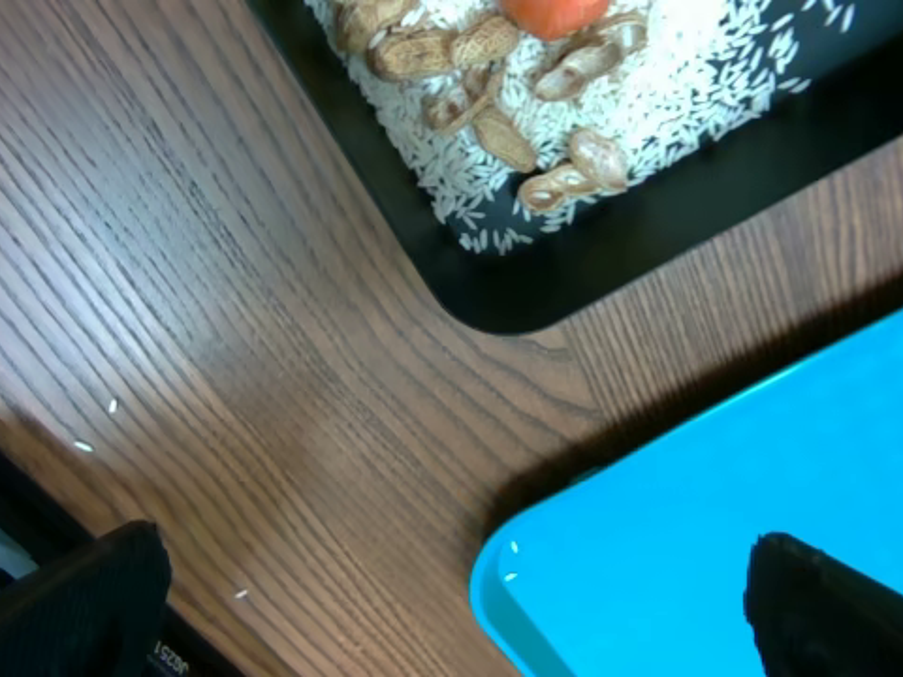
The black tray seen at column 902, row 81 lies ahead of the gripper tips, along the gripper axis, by 114 mm.
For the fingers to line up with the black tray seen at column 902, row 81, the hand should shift 124 mm to the right.
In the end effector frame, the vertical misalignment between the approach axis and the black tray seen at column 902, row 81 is 63 mm up.
